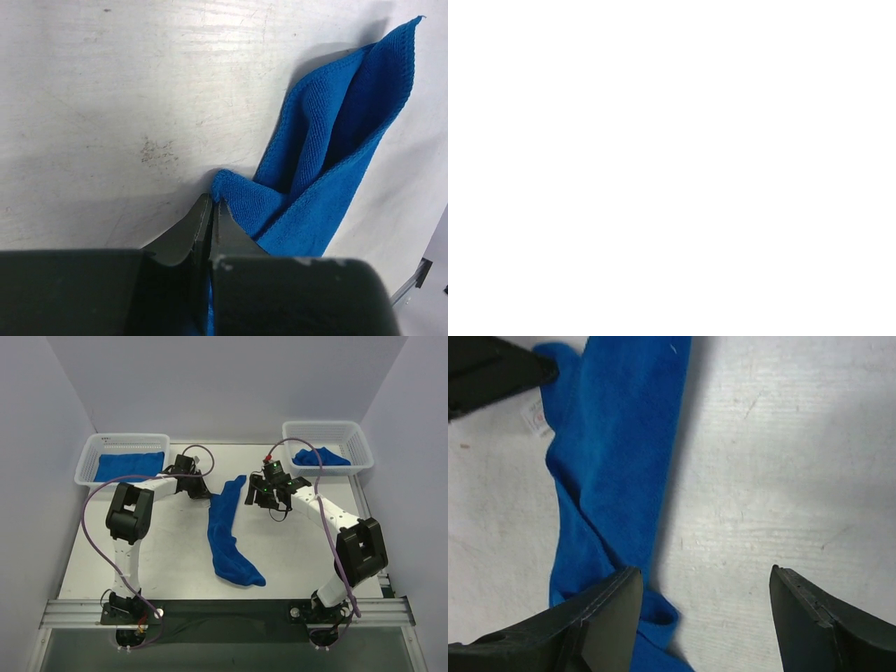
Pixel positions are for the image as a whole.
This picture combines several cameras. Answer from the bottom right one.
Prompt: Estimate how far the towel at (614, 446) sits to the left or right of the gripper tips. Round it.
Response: left by 0.06 meters

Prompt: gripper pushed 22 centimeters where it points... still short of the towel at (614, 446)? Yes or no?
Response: no

